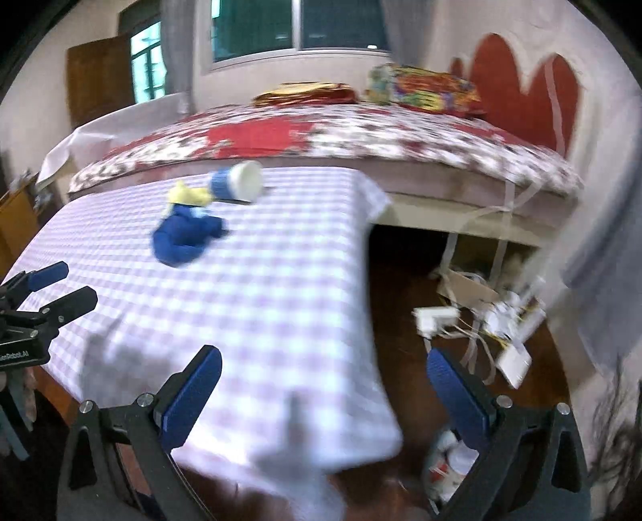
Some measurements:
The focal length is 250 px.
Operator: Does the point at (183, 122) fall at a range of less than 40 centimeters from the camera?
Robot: No.
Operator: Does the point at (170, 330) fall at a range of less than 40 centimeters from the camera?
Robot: Yes.
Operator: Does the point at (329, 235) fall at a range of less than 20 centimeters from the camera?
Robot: No.
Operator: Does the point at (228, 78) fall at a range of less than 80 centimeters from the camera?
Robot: No.
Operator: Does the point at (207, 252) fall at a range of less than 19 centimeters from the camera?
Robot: No.
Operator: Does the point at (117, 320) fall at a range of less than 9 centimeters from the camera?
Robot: No.
